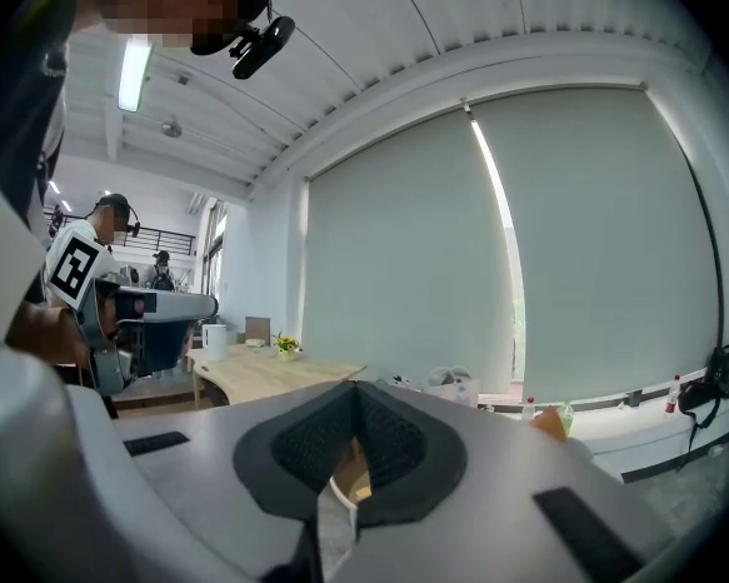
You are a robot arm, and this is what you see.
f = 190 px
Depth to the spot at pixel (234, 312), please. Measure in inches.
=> Estimated at 99.7 inches.
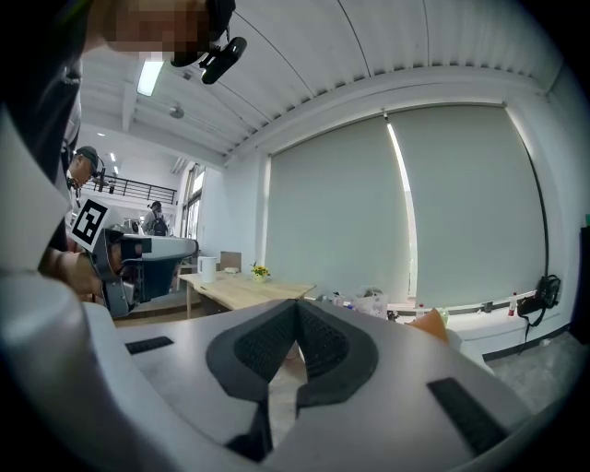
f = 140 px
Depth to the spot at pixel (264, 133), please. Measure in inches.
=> Estimated at 72.5 inches.
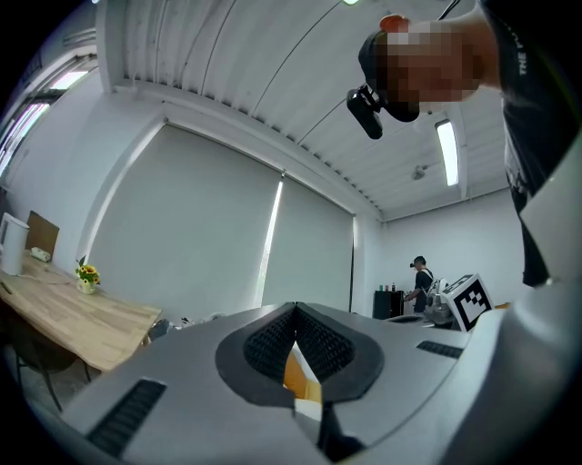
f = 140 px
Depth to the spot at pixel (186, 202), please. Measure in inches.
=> Estimated at 44.4 inches.
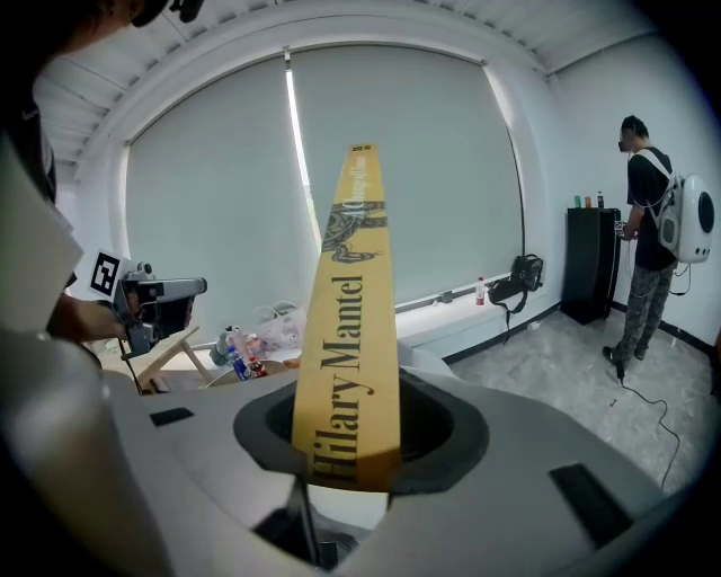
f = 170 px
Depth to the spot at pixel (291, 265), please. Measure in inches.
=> Estimated at 40.8 inches.
